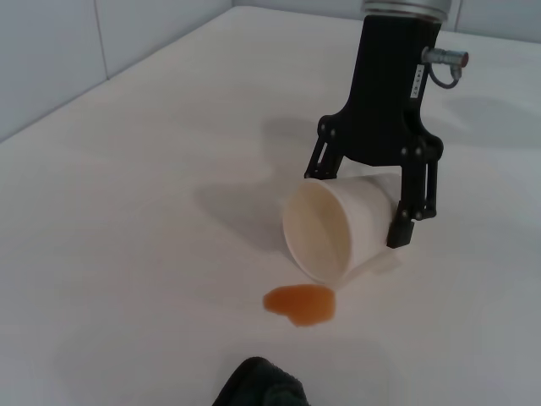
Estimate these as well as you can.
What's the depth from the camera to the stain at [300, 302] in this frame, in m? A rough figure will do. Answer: Maybe 0.35 m.
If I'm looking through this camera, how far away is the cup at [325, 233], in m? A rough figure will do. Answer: Maybe 0.36 m.
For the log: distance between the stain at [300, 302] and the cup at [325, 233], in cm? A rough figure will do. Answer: Just about 5 cm.
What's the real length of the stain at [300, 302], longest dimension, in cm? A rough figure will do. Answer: That's around 5 cm.
